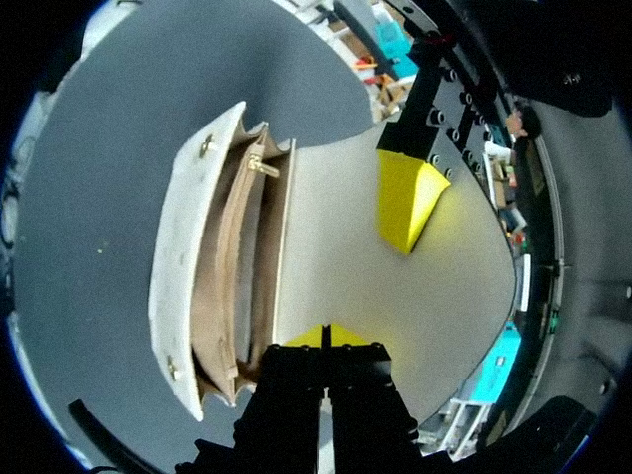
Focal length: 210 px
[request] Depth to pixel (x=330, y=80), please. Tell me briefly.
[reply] The distance between the lens and pixel (x=330, y=80) is 408 mm.
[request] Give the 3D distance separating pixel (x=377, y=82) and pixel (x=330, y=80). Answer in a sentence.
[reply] A straight line from pixel (x=377, y=82) to pixel (x=330, y=80) would be 3038 mm long.
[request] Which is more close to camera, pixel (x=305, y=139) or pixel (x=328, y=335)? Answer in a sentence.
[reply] In this photo, of pixel (x=305, y=139) and pixel (x=328, y=335), the one closer to the camera is pixel (x=328, y=335).
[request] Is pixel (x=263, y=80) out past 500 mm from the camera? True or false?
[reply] false
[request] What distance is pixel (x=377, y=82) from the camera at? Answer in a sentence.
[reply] The estimated depth of pixel (x=377, y=82) from the camera is 2446 mm.
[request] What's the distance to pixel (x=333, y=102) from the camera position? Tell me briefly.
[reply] Pixel (x=333, y=102) is at a depth of 421 mm.
